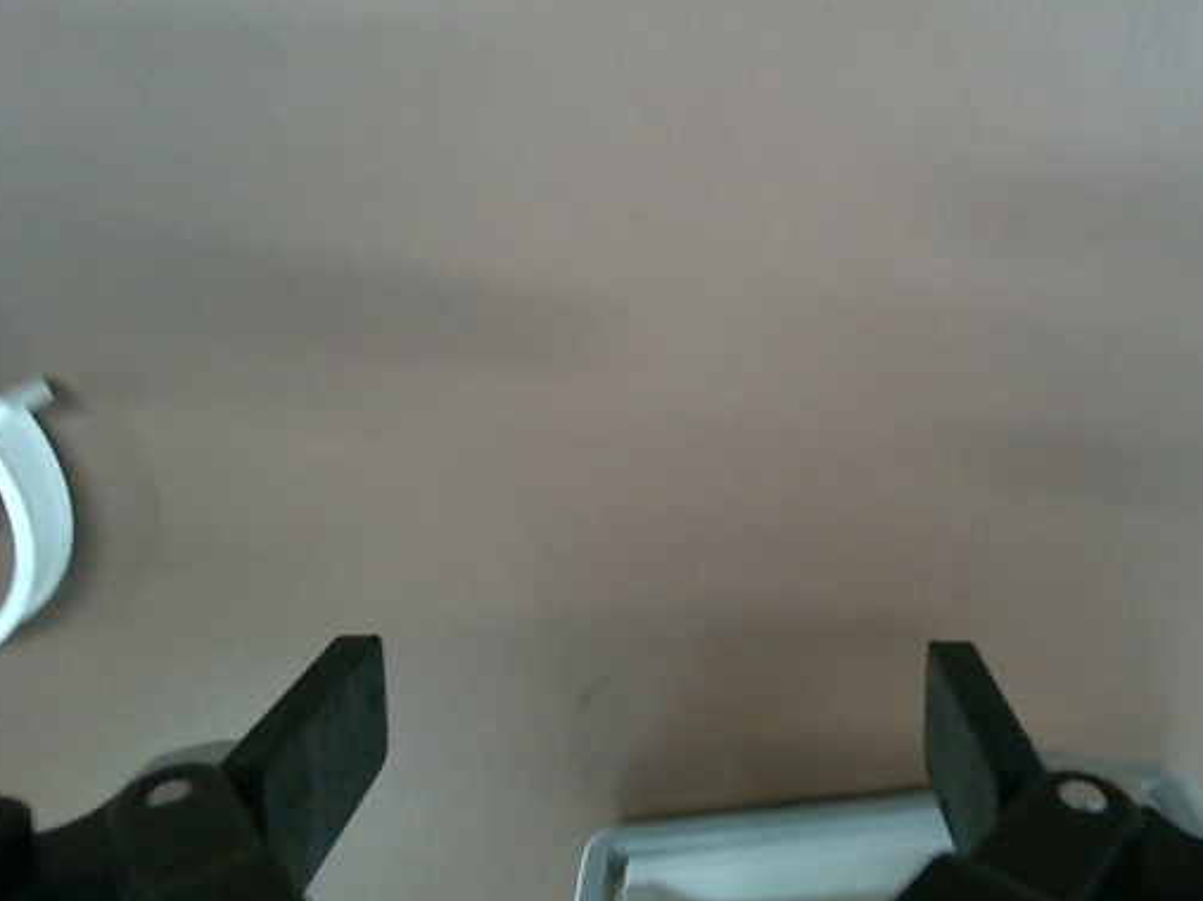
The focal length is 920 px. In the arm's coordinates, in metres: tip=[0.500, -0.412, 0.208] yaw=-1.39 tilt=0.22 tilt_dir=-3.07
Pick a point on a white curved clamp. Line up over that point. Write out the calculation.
White curved clamp: pixel (1, 430)
Spot straight below the gripper: (698, 337)
Error right in the image: about -0.286 m
Error up in the image: about -0.032 m
Image right, in the arm's axes = (cos(yaw), sin(yaw)) = (cos(-1.39), sin(-1.39)) = (0.180, -0.984)
Image up, in the arm's axes = (-sin(yaw), cos(yaw)) = (0.984, 0.180)
Move = error right * image right + error up * image up = -0.286 * (0.180, -0.984) + (-0.032) * (0.984, 0.180) = (-0.083, 0.276) m
Target = tip + move = (0.500, -0.412) + (-0.083, 0.276) = (0.417, -0.136) m
Distance to move = sqrt((-0.083)^2 + 0.276^2) = 0.288 m
Already lined up (within 0.02 m)? 0.288 >= 0.02, so no
